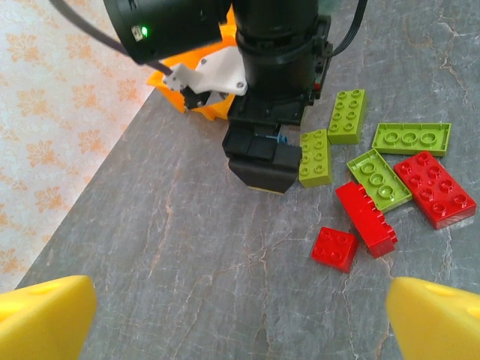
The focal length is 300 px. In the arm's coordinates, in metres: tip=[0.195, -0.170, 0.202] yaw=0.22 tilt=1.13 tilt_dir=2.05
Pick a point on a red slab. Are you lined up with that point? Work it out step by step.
Red slab: at (435, 189)
Spot straight below the gripper: (362, 346)
Offset right in the image ≈ 0.088 m
Offset up in the image ≈ 0.110 m
Image right, in the arm's axes = (cos(yaw), sin(yaw)) = (cos(0.22), sin(0.22)) = (0.976, 0.218)
Image up, in the arm's axes = (-sin(yaw), cos(yaw)) = (-0.218, 0.976)
Move = offset right × image right + offset up × image up = 0.088 × (0.976, 0.218) + 0.110 × (-0.218, 0.976) = (0.062, 0.127) m
Goal = tip + move = (0.195, -0.170) + (0.062, 0.127) = (0.257, -0.043) m
Distance to move = √(0.062² + 0.127²) = 0.141 m
Lined up (within 0.02 m)? 0.141 ≥ 0.02, so no
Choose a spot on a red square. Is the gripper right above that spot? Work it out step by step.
Red square: at (334, 247)
Spot straight below the gripper: (362, 346)
Offset right in the image ≈ -0.002 m
Offset up in the image ≈ 0.076 m
Image right, in the arm's axes = (cos(yaw), sin(yaw)) = (cos(0.22), sin(0.22)) = (0.976, 0.218)
Image up, in the arm's axes = (-sin(yaw), cos(yaw)) = (-0.218, 0.976)
Move = offset right × image right + offset up × image up = -0.002 × (0.976, 0.218) + 0.076 × (-0.218, 0.976) = (-0.019, 0.074) m
Goal = tip + move = (0.195, -0.170) + (-0.019, 0.074) = (0.176, -0.096) m
Distance to move = √((-0.019)² + 0.074²) = 0.076 m
Lined up (within 0.02 m)? 0.076 ≥ 0.02, so no
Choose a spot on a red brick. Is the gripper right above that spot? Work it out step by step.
Red brick: at (366, 217)
Spot straight below the gripper: (362, 346)
Offset right in the image ≈ 0.030 m
Offset up in the image ≈ 0.093 m
Image right, in the arm's axes = (cos(yaw), sin(yaw)) = (cos(0.22), sin(0.22)) = (0.976, 0.218)
Image up, in the arm's axes = (-sin(yaw), cos(yaw)) = (-0.218, 0.976)
Move = offset right × image right + offset up × image up = 0.030 × (0.976, 0.218) + 0.093 × (-0.218, 0.976) = (0.009, 0.097) m
Goal = tip + move = (0.195, -0.170) + (0.009, 0.097) = (0.204, -0.073) m
Distance to move = √(0.009² + 0.097²) = 0.097 m
Lined up (within 0.02 m)? 0.097 ≥ 0.02, so no
